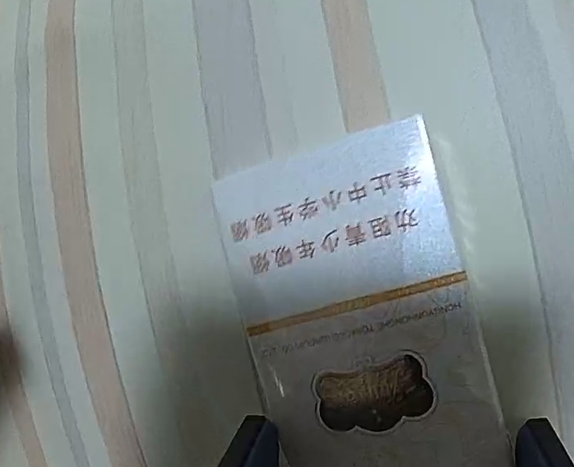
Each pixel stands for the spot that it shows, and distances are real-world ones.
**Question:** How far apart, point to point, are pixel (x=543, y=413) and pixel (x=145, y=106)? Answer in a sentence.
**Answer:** Pixel (x=543, y=413) and pixel (x=145, y=106) sit about 12.5 centimeters from each other.

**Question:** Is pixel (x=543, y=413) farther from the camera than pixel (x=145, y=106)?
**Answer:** No

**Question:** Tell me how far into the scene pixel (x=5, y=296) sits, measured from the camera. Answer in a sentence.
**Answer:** The image puts pixel (x=5, y=296) at a depth of 14.4 centimeters.

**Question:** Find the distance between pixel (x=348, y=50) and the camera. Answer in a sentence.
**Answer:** The estimated depth of pixel (x=348, y=50) from the camera is 11.4 centimeters.

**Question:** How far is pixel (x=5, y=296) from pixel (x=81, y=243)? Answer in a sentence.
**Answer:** Measured in 3D, the distance from pixel (x=5, y=296) to pixel (x=81, y=243) is 3.9 centimeters.

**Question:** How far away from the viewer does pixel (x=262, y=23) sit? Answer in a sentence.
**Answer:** In this image, the depth of pixel (x=262, y=23) is roughly 12.0 centimeters.

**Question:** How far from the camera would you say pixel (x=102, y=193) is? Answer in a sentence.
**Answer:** From where the picture was taken, pixel (x=102, y=193) is about 13.2 centimeters away.

